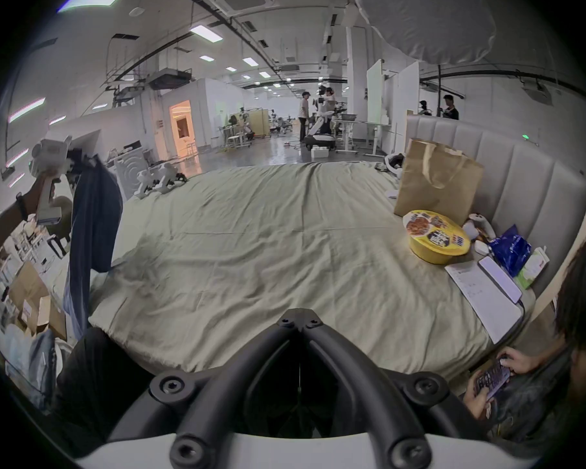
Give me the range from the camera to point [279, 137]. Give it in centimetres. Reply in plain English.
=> Point [279, 137] is at a depth of 621.6 centimetres.
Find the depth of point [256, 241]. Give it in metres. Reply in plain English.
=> Point [256, 241] has a depth from the camera of 0.463 metres.
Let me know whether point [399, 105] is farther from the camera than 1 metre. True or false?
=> true
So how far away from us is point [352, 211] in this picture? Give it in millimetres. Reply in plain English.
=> The distance between the lens and point [352, 211] is 556 millimetres.
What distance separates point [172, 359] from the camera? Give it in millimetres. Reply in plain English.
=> Point [172, 359] sits 214 millimetres from the camera.
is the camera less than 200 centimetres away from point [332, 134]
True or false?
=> false
